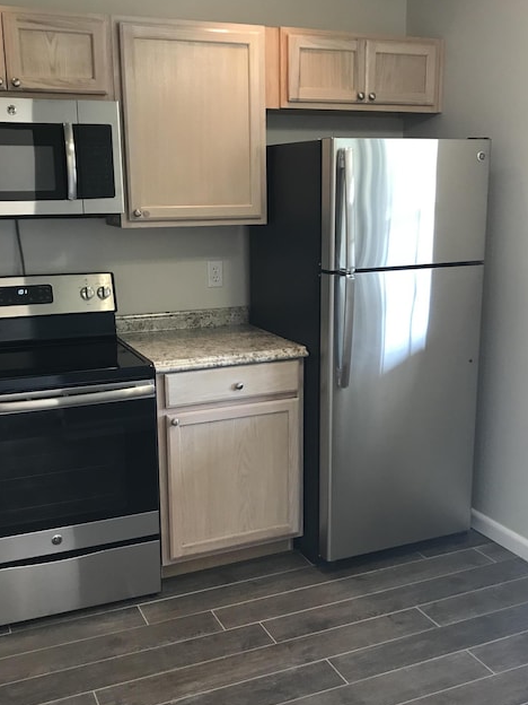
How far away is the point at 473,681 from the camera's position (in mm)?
2349

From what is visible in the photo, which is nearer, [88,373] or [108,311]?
[88,373]

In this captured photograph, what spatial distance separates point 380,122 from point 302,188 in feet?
2.99

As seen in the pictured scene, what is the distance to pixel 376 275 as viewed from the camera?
2828mm

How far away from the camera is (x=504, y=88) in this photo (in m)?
3.02

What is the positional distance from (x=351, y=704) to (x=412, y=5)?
2.88 m

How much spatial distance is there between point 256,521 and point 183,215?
1203mm

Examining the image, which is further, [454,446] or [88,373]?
[454,446]

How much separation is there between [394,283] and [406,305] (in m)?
0.11

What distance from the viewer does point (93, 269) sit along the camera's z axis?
10.5 feet

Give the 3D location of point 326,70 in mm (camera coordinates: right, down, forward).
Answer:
(246, -1106, 3097)

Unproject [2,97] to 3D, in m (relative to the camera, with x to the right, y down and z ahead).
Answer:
(-0.87, -0.85, 2.64)

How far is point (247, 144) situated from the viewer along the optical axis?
3.02 m

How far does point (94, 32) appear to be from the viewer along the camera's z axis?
8.94ft

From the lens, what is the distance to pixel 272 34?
9.90 ft

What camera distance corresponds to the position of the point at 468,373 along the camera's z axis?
3.10 m

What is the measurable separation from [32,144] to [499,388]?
2017 millimetres

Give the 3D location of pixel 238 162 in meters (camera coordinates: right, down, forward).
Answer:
(-0.10, -0.73, 3.02)

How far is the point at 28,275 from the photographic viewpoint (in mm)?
3053

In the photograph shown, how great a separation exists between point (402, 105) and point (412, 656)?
2151 mm
